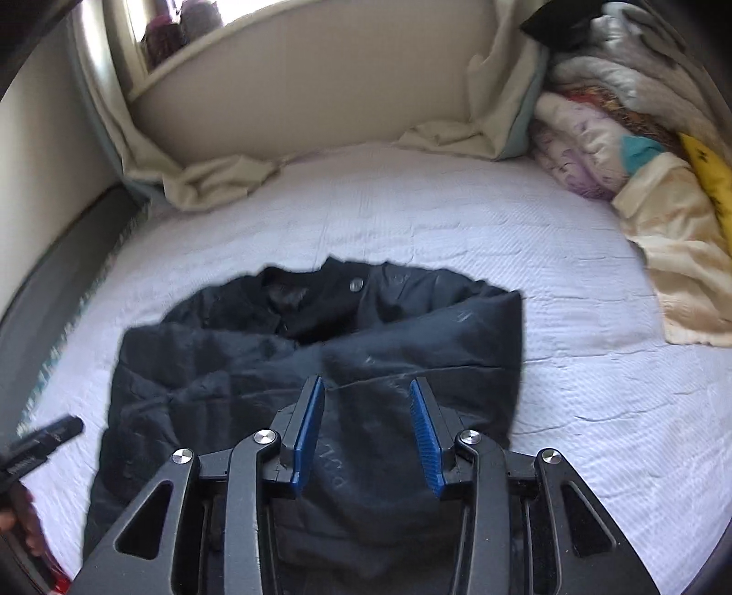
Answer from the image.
the point at (483, 165) z-depth:
51.3 centimetres
the point at (510, 229)–the point at (183, 478) distance:
43.0 centimetres
the point at (563, 143) vs the point at (183, 478) closest:
The point at (183, 478)
camera depth of the point at (553, 215):
36.2 centimetres
the point at (510, 229) distance to camera:
35.4 centimetres
